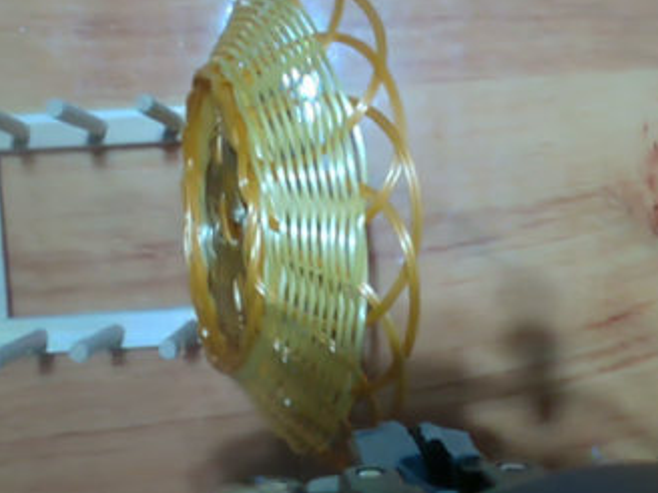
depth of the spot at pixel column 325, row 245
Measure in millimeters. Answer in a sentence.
Relative to the camera, the spot at pixel column 325, row 245 sits at a depth of 306 millimeters.
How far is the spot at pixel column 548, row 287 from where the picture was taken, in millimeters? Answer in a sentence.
Along the camera's viewing axis, the spot at pixel column 548, row 287 is 514 millimeters out.
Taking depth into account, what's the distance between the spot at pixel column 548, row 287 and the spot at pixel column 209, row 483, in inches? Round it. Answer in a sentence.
Between the spot at pixel column 548, row 287 and the spot at pixel column 209, row 483, the distance is 9 inches.
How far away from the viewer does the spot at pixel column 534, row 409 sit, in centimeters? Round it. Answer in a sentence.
Looking through the camera, the spot at pixel column 534, row 409 is about 52 centimeters away.
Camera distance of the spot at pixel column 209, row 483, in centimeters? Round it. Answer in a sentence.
The spot at pixel column 209, row 483 sits 51 centimeters from the camera.
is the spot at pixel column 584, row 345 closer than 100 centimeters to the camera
Yes
